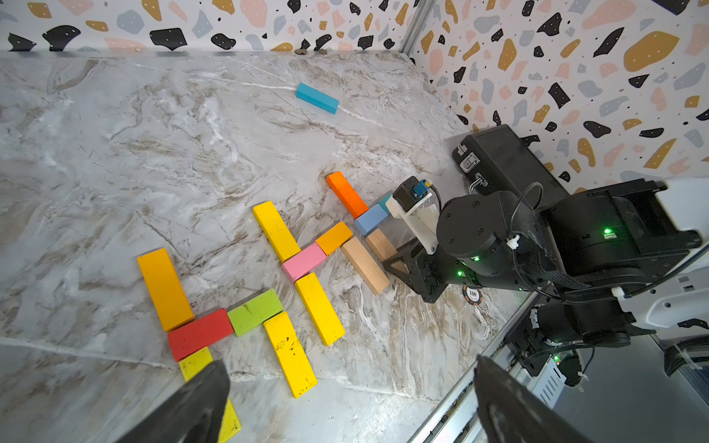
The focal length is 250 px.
Q1. How far must you still advance to be level with the red block seen at x=208, y=329, in mm?
A1. 142 millimetres

Q2. After going 98 millimetres forward, am I still short of the green block seen at x=247, y=316?
A2. yes

Q3. The yellow block seen at x=291, y=356 — how far ahead of the fingertips along the approach axis, in mm?
A3. 141 millimetres

Q4. Is the yellow block seen at x=291, y=356 located on the left relative to the gripper in this image?
A4. yes

Q5. Is it a move to the right to line the TCP up with the green block seen at x=247, y=316?
A5. no

